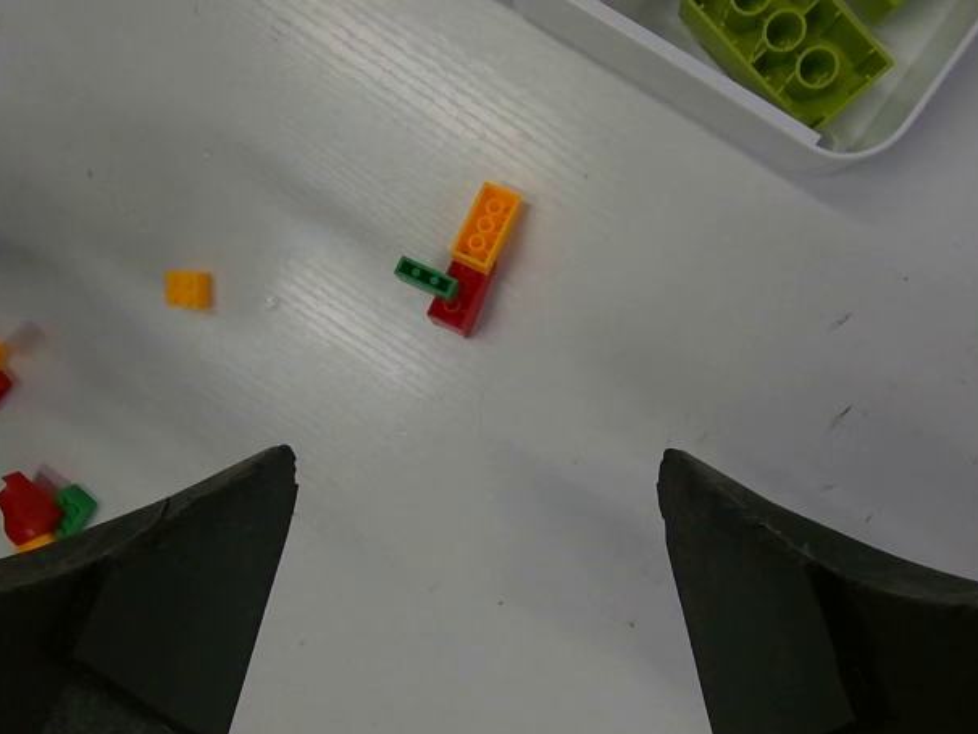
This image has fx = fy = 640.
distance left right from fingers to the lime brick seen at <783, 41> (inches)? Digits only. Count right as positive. 3.9
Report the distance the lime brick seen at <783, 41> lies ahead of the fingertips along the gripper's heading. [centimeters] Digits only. 14.1
